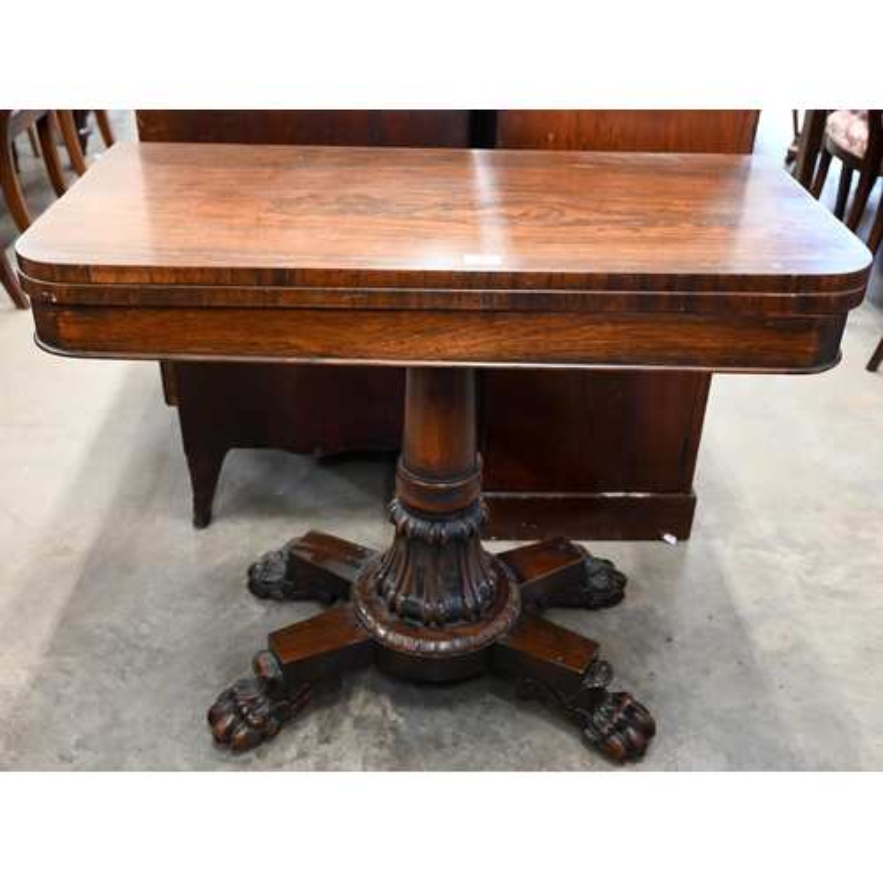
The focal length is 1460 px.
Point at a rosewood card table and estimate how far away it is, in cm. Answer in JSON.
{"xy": [442, 320], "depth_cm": 151.8}
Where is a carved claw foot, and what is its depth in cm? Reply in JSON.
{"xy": [601, 714], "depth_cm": 182.9}
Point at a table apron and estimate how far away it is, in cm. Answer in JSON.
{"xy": [444, 336], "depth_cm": 152.5}
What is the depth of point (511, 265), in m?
1.51
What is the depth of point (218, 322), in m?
1.52
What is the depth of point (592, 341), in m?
1.52
